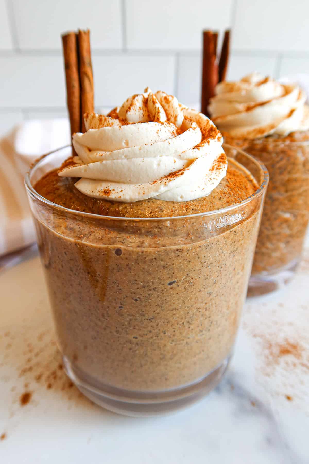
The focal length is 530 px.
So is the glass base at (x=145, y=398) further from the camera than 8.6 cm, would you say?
Yes
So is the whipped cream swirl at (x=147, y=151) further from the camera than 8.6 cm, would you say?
Yes
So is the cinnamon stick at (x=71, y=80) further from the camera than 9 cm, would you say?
Yes
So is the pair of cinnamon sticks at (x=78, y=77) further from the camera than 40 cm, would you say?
No
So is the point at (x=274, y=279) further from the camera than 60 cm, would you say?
No
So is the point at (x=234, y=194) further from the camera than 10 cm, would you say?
Yes
